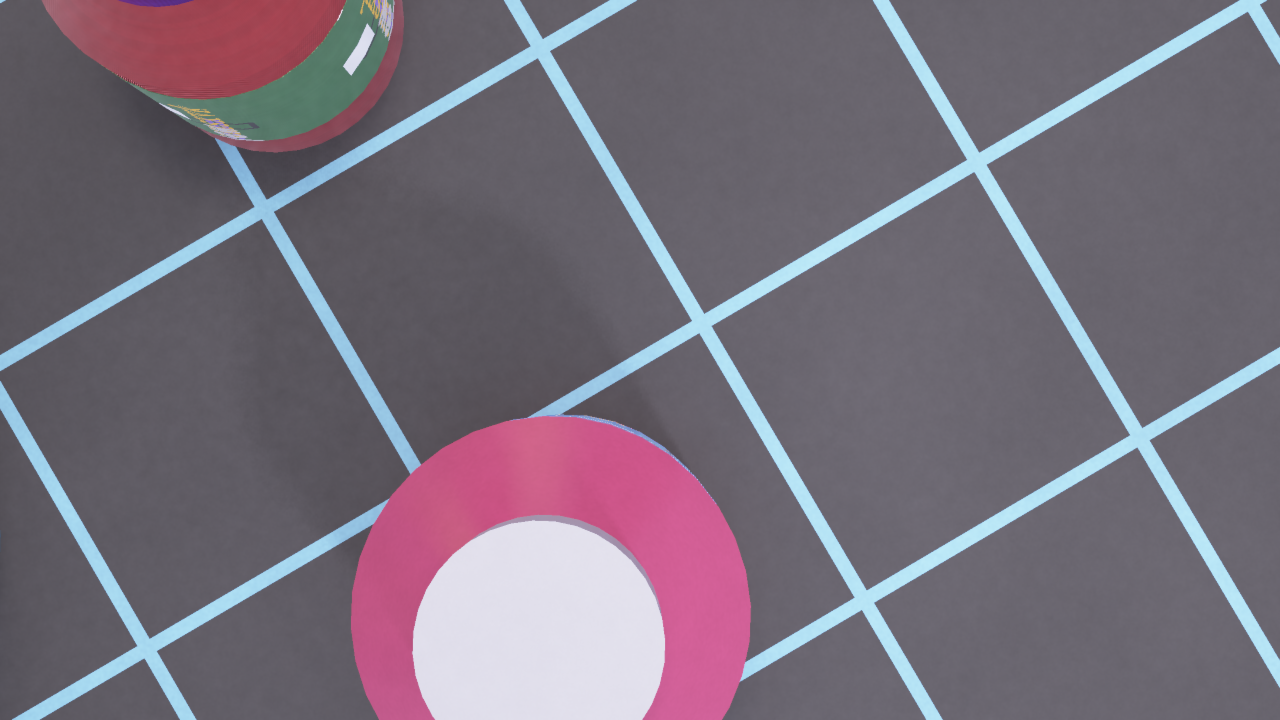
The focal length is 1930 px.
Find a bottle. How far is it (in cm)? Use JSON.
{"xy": [551, 583], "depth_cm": 22.9}
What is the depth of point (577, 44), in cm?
34.2
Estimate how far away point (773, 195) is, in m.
0.342
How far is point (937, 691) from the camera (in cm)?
34.0
